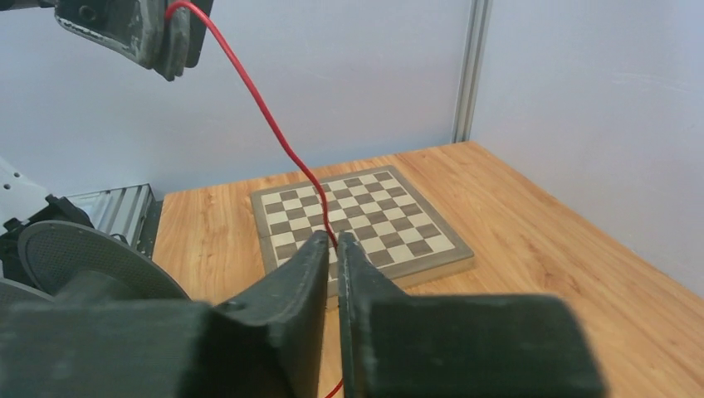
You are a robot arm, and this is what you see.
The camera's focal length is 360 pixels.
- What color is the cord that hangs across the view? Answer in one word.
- Red
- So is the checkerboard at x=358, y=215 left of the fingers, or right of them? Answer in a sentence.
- The answer is right.
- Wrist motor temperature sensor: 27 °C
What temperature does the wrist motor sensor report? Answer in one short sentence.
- The wrist motor sensor reports 27 °C.
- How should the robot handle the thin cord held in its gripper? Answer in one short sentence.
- Grip it gently and move slowly so it doesn't get snagged or pulled too tight.
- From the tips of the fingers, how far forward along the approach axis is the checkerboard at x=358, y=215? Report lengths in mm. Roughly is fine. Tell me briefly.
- Approx. 272 mm.
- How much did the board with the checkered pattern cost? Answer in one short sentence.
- I can't tell its price from the photo.
